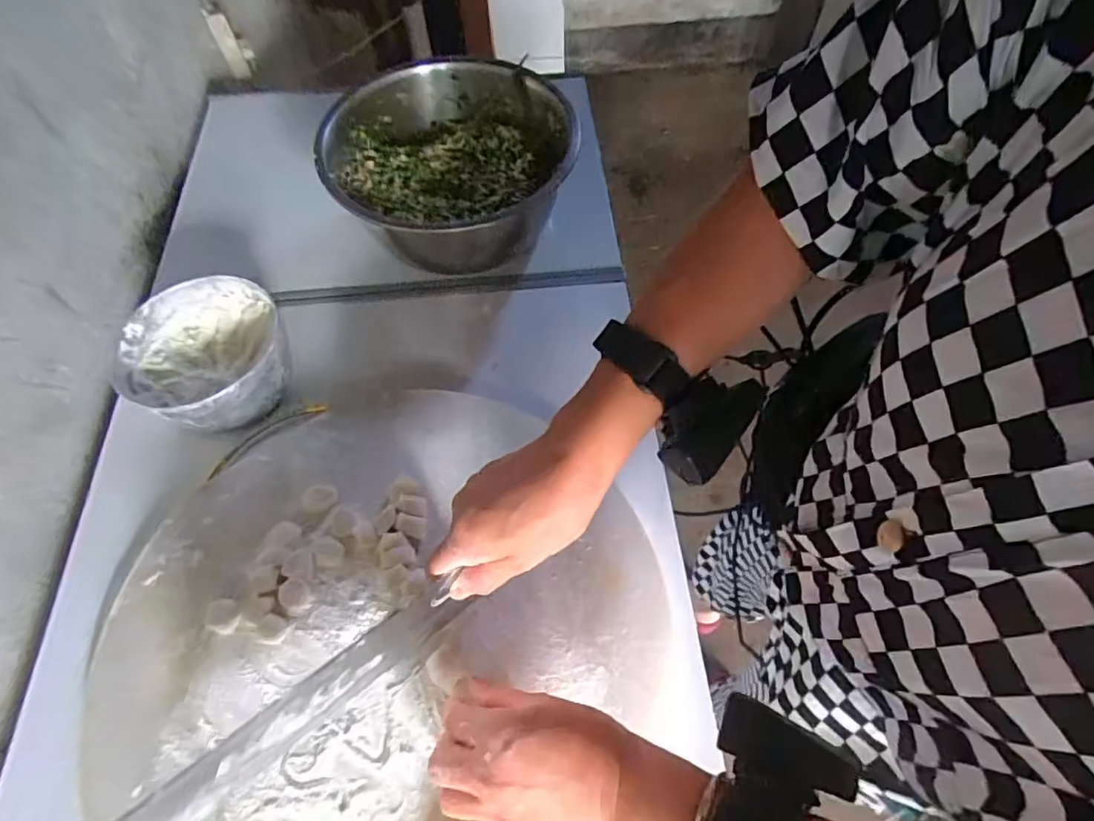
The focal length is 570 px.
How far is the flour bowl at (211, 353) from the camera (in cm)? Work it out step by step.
Edge pixels: (115, 353), (288, 353)
True span ≈ 16.6 cm
Span in the image = 288 - 115 = 173 px
Distance from the camera = focal length × true span / span in the image = 570 × 16.6 / 173 = 54.7 cm
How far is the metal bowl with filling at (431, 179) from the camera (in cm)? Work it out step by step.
Edge pixels: (314, 156), (577, 156)
True span ≈ 29.8 cm
Span in the image = 577 - 314 = 263 px
Distance from the camera = focal length × true span / span in the image = 570 × 29.8 / 263 = 64.6 cm
